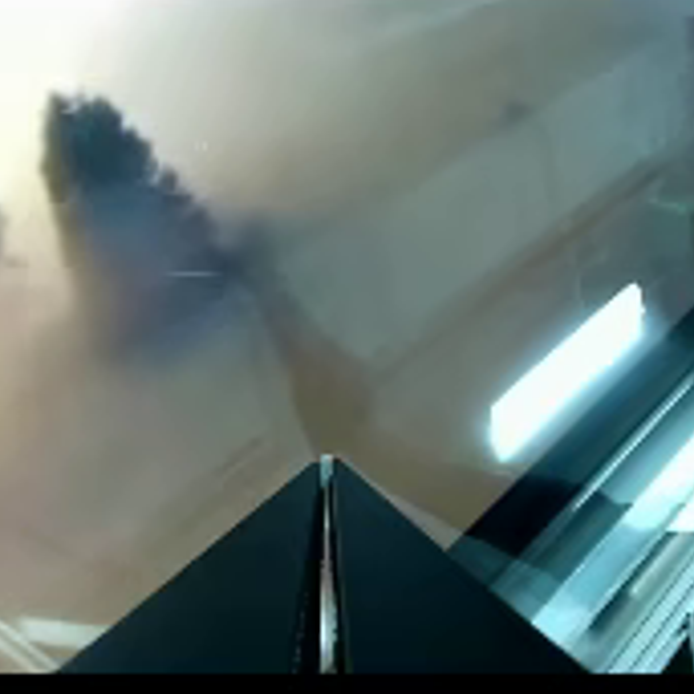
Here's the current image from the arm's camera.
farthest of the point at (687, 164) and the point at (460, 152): the point at (687, 164)
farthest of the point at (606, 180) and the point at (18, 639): the point at (606, 180)
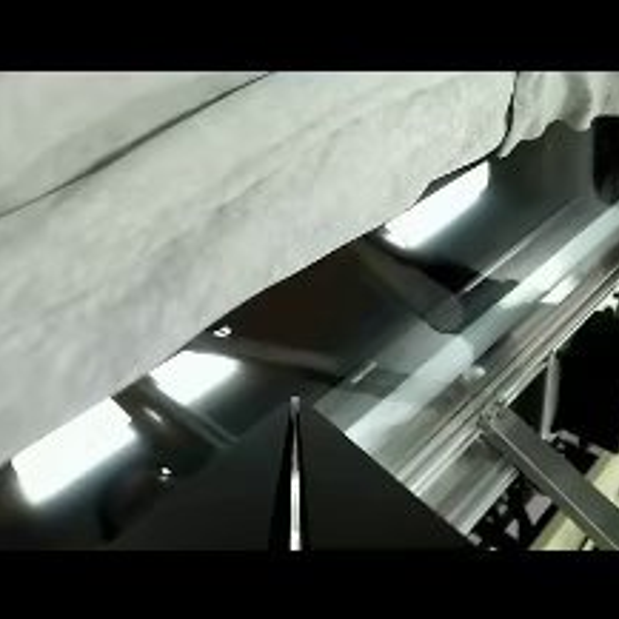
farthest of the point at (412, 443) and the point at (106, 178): the point at (412, 443)
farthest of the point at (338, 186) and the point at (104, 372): the point at (338, 186)
